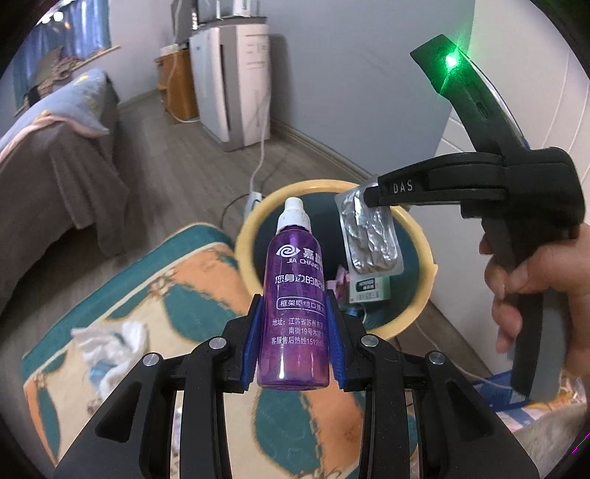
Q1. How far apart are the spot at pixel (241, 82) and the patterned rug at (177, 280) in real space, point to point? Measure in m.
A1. 0.823 m

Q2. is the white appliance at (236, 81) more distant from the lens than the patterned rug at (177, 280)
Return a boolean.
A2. true

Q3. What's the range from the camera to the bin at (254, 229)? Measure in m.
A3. 0.298 m

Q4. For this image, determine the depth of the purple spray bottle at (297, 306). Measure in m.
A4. 0.097 m

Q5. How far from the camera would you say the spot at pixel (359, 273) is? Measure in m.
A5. 0.213 m

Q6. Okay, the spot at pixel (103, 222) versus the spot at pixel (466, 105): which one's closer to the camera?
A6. the spot at pixel (466, 105)

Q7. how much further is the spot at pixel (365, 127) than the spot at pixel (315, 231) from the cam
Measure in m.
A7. 0.212 m

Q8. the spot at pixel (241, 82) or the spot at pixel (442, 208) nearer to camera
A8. the spot at pixel (442, 208)

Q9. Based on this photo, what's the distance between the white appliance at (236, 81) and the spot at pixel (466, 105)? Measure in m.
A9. 0.905 m

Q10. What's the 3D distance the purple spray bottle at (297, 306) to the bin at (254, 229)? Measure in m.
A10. 0.214 m

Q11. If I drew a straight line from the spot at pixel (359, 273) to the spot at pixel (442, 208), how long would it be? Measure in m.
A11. 0.301 m

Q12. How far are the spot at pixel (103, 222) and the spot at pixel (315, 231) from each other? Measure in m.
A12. 0.630 m

